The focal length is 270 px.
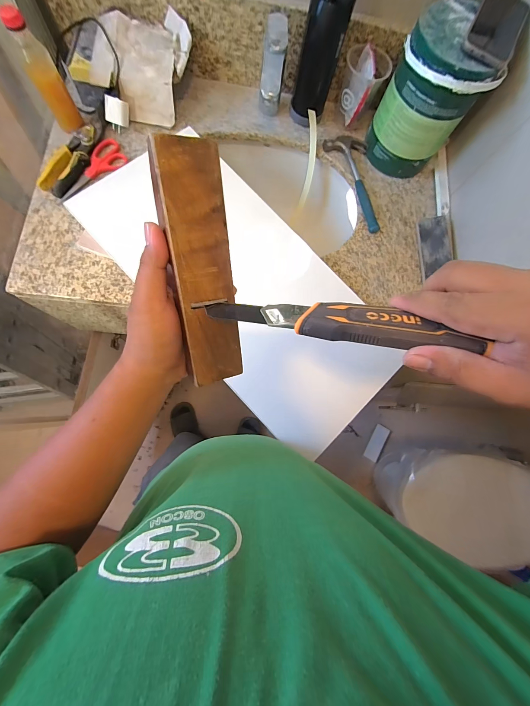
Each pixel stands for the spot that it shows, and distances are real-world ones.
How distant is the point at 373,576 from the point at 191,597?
0.126 m

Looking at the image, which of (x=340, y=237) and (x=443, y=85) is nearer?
(x=443, y=85)

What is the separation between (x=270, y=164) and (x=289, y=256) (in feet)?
1.442

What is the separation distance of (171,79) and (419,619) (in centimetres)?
86.6

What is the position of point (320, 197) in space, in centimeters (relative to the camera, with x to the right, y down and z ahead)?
(15.0, -42.1, 73.9)

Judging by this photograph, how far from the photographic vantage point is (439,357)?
0.590 feet

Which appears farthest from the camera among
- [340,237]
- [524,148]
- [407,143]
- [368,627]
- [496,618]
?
[340,237]

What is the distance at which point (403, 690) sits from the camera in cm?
13.9

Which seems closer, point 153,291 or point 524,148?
point 153,291

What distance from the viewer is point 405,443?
1.280 meters

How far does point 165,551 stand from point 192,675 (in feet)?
0.240

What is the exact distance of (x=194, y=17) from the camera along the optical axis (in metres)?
0.552

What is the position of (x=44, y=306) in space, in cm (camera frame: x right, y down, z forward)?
(-46.6, -9.7, 57.6)

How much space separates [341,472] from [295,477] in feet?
3.758

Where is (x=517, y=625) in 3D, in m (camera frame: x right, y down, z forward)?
(0.178, 0.192, 0.192)

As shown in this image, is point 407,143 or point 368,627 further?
point 407,143

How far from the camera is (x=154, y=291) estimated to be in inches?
8.33

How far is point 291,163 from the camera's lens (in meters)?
0.747

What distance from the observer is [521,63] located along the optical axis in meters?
0.501

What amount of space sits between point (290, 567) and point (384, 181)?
777 millimetres

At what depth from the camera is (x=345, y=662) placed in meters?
0.144

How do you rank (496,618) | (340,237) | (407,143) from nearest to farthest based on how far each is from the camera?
1. (496,618)
2. (407,143)
3. (340,237)

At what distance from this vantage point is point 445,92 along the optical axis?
1.604ft
